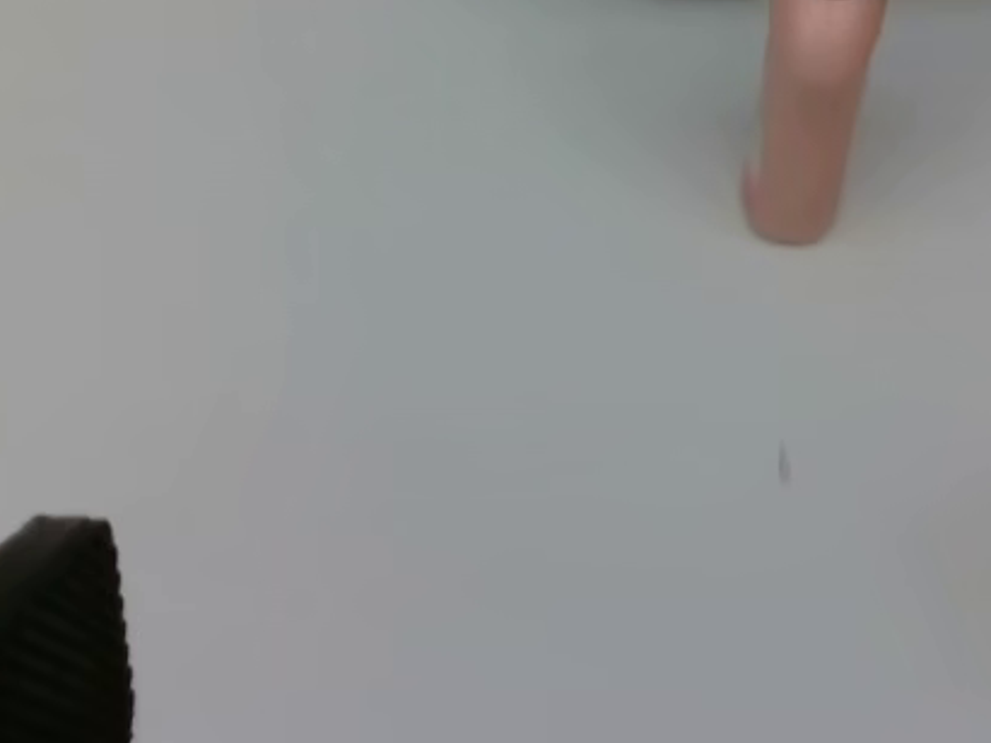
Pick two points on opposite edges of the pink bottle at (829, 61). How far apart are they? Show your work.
Actual span ≈ 2.9 cm
Opposite edges: (765, 53), (868, 66)
Span in pixels = sqrt((868 - 765)^2 + (66 - 53)^2) = 104 px
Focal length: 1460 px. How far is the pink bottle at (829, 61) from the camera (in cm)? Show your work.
Depth = focal length * actual span / span in pixels = 1460 * 2.9 / 104 = 40.7 cm
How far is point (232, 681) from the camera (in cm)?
37.3
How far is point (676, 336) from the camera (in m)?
0.443
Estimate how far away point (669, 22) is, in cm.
53.5
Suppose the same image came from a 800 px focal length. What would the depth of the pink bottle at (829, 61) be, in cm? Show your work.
Depth = focal length * actual span / span in pixels = 800 * 2.9 / 104 = 22.3 cm
